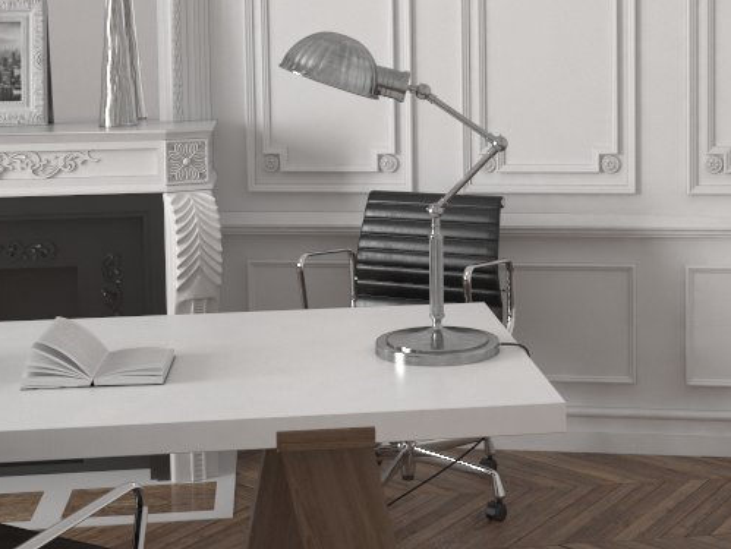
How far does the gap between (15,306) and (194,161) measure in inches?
35.3

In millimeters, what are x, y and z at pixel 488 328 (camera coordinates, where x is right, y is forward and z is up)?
(287, 3045, -125)

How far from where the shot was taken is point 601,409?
14.6ft

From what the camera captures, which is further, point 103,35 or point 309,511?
point 103,35

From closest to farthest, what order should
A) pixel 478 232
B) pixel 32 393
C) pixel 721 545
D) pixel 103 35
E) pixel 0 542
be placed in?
pixel 0 542 < pixel 32 393 < pixel 721 545 < pixel 478 232 < pixel 103 35

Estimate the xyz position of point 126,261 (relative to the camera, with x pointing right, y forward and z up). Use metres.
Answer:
(-0.78, 4.32, 0.05)

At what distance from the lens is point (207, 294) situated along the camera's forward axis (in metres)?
4.16

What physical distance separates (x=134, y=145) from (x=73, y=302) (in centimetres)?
73

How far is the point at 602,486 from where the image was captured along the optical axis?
164 inches

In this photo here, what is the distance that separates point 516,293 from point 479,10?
0.97m

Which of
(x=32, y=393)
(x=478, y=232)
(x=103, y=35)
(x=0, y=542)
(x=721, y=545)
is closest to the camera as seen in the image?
(x=0, y=542)

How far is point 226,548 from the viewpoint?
3782mm

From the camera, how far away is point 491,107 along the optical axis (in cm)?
435

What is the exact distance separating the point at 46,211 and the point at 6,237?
0.72 ft

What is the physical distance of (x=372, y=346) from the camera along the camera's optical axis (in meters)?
2.91

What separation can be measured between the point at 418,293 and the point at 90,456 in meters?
1.90

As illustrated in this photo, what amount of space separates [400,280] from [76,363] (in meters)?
1.70

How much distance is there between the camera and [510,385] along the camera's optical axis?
101 inches

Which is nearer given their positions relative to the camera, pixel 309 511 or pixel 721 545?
pixel 309 511

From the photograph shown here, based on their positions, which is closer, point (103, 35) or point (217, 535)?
point (217, 535)

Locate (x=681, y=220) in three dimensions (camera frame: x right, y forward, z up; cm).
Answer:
(106, 429, 18)

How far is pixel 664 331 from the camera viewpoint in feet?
14.4

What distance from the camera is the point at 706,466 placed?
170 inches
